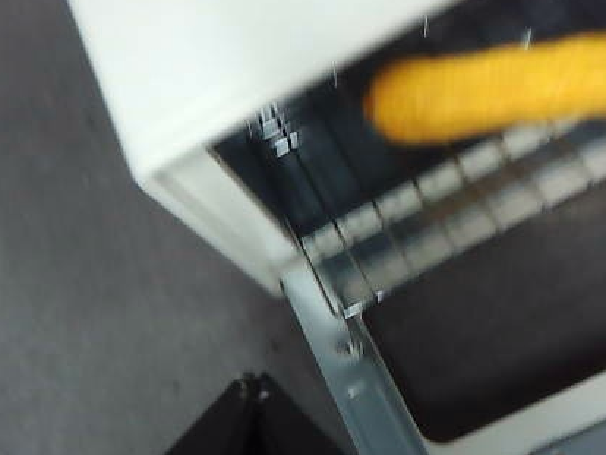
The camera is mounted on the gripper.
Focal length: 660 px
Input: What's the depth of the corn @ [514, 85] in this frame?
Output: 30.3 centimetres
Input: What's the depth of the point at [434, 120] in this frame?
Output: 30.2 centimetres
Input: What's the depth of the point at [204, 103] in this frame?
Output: 25.8 centimetres
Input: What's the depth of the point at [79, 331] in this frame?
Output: 47.9 centimetres
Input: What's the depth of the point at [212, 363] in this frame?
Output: 43.8 centimetres
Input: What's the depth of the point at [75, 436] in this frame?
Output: 44.7 centimetres
